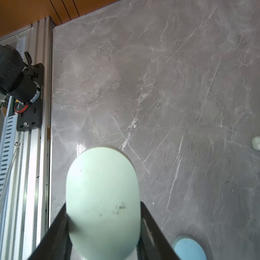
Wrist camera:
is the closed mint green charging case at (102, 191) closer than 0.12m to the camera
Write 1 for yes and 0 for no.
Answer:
1
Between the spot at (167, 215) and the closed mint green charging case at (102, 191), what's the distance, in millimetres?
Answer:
That's roughly 222mm.
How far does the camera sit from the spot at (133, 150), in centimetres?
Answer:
I'd estimate 29.6cm.
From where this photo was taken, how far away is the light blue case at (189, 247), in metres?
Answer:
Maybe 0.221m.
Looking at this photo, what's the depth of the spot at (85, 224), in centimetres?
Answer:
About 7.2cm.
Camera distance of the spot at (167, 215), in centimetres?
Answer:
25.7cm.
